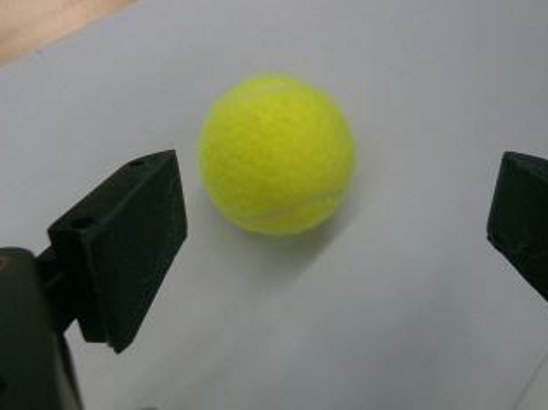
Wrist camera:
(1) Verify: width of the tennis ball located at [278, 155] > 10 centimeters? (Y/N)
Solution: N
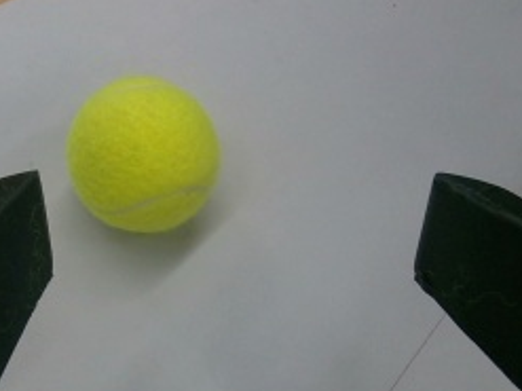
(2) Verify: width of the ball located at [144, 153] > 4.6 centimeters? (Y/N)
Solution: Y
